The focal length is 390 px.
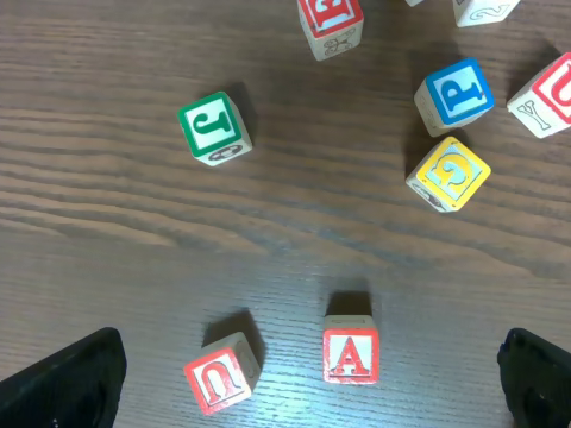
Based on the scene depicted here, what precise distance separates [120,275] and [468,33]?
266 mm

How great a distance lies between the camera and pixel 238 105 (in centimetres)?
24.7

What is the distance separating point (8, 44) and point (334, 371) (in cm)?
29.5

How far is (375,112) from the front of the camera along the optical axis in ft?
0.78

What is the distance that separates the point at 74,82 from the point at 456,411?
0.32 meters

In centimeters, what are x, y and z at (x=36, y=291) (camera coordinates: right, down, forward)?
(-16.2, 5.1, 26.0)

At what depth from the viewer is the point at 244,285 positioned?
9.60 inches

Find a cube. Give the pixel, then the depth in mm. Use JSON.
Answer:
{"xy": [350, 354], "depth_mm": 205}

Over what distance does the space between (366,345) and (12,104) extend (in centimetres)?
27.3

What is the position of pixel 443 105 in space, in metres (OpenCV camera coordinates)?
(0.085, -0.059, 0.203)

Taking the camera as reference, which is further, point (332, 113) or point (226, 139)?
point (332, 113)

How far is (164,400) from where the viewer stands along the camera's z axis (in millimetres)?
248

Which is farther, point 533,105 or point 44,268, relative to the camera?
point 44,268

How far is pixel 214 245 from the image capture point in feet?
0.81

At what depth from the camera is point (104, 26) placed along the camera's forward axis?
10.19 inches

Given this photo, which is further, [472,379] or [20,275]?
[20,275]

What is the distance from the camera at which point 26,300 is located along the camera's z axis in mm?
260

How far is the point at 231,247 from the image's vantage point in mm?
245
